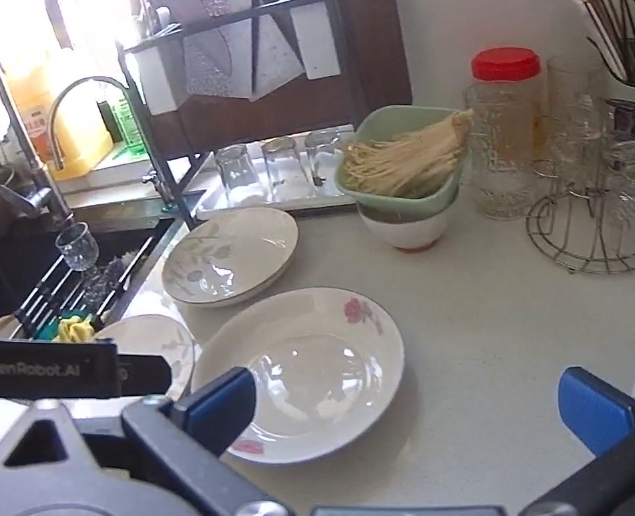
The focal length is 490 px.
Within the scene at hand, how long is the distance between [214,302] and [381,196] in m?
0.222

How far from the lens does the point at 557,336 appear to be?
16.60 inches

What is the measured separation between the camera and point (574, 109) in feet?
1.601

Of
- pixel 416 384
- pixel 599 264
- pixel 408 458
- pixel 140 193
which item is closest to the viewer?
pixel 408 458

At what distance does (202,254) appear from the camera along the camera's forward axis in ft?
2.183

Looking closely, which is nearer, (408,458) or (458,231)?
(408,458)

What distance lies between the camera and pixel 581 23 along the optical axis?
555mm

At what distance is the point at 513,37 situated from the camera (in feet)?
1.966

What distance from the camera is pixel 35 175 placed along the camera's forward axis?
2.801 feet

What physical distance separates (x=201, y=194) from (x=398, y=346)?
0.532 metres

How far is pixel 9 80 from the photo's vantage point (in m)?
0.835

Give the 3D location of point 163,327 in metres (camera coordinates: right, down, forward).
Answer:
(-0.178, 0.079, 0.543)

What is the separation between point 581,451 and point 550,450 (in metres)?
0.026

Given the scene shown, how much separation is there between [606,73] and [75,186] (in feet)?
3.437

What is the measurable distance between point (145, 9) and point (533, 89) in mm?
508

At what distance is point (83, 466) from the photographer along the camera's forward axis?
2.54 inches

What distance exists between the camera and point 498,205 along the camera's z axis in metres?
0.569

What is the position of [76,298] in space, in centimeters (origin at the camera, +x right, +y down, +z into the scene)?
(-46.1, 7.5, 85.2)

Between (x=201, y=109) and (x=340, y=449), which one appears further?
(x=201, y=109)

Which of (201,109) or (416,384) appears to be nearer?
(416,384)

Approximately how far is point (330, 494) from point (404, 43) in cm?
58.3

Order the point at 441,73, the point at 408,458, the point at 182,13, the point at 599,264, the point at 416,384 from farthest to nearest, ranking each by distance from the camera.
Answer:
the point at 441,73, the point at 182,13, the point at 599,264, the point at 416,384, the point at 408,458

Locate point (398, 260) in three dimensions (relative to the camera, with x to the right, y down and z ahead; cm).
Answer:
(9.4, 0.2, 57.1)
